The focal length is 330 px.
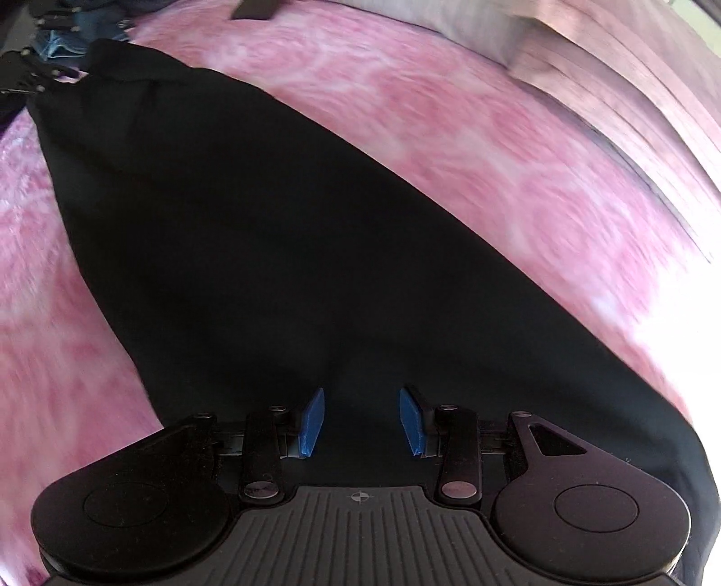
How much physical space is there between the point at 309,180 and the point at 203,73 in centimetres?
20.6

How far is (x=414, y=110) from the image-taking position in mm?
294

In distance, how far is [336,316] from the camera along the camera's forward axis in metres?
0.21

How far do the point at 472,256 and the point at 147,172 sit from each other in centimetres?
26.7

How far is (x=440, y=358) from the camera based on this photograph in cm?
21.7

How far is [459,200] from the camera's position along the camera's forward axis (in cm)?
26.4

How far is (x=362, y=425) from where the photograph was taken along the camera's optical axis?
7.04 inches

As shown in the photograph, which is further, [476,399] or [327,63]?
[327,63]

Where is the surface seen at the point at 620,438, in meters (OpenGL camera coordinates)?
(0.235, -0.102, -0.222)

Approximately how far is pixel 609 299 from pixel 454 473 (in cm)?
30.6

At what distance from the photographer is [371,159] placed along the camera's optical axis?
256 mm

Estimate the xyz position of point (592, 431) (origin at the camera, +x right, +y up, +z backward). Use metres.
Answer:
(0.194, -0.089, -0.220)

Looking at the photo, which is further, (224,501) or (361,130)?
(361,130)

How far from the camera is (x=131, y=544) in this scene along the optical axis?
38mm

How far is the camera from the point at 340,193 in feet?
0.79

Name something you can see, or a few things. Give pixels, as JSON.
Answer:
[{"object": "black linkage", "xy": [32, 72]}]

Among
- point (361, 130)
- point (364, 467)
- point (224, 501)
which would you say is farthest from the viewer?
point (361, 130)

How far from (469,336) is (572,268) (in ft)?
0.46
